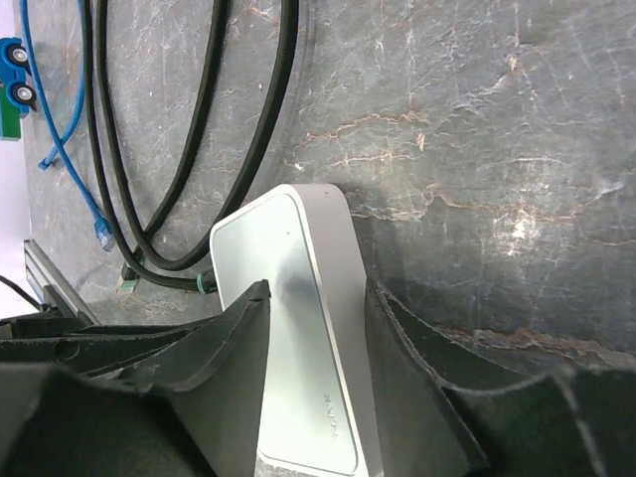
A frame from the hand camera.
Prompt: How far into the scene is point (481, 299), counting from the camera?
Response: Roughly 12.3 cm from the viewpoint.

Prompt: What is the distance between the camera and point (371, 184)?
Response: Maybe 15.0 cm.

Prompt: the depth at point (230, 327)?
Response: Depth: 9.9 cm.

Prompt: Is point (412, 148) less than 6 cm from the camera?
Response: No.

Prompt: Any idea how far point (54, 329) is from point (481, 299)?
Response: Approximately 19.7 cm.

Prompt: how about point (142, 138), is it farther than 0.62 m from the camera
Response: No.

